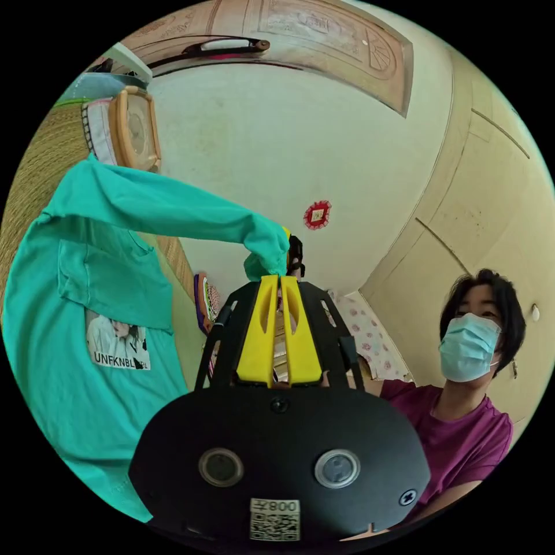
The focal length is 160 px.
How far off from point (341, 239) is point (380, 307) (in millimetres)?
2149

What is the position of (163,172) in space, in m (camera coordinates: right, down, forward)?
(-0.673, -0.621, 0.660)

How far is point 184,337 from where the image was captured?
758 millimetres

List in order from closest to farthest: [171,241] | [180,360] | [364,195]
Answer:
[180,360]
[171,241]
[364,195]

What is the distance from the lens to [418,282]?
2.159m

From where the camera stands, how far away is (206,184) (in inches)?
33.34

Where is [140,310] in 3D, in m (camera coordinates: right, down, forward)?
(-0.463, 0.099, 0.409)

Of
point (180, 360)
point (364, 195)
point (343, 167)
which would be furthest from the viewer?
point (364, 195)

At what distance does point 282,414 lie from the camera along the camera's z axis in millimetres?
43

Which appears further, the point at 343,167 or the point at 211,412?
the point at 343,167

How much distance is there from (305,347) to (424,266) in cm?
304.6

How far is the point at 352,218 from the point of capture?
1.606 metres

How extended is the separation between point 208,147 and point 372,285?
3529mm

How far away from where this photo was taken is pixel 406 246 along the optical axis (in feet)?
7.331

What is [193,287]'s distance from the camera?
125.6 cm

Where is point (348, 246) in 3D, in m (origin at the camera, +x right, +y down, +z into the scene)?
(0.883, -0.444, 1.983)

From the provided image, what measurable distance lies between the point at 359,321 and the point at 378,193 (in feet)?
6.268

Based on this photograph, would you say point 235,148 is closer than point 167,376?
No

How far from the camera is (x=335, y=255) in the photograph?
79.92 inches

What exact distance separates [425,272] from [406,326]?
3.762 feet

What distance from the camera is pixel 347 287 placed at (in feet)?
10.111

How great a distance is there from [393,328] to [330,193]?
3.046 metres

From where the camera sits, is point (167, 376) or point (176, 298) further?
point (176, 298)
